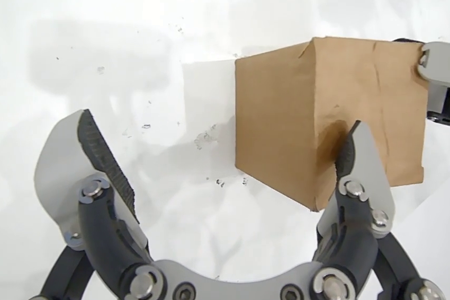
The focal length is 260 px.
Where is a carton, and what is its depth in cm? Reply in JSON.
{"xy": [329, 108], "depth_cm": 11.6}
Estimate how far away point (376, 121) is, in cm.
13.6
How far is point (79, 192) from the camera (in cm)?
7.3
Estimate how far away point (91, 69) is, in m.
0.137
